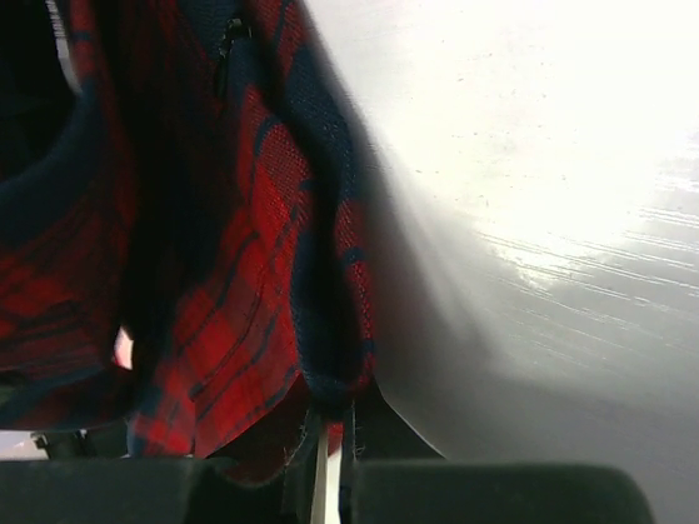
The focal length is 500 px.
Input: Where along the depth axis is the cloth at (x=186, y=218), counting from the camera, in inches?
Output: 7.1 inches
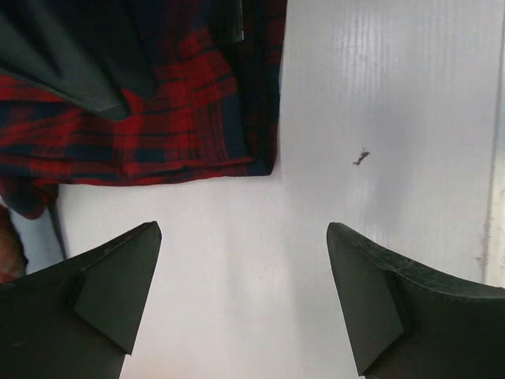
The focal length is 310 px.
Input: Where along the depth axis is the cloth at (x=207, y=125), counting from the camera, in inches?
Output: 9.2 inches
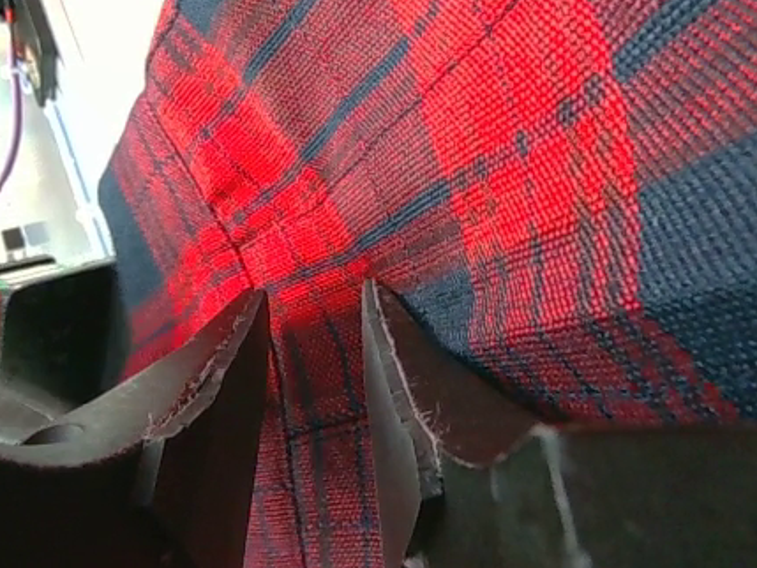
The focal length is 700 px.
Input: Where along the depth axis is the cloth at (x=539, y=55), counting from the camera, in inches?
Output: 3.6 inches
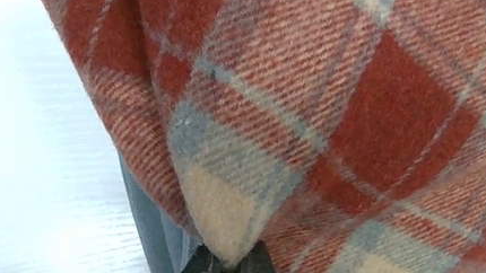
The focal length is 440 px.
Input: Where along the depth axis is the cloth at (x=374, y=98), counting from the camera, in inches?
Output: 4.7 inches
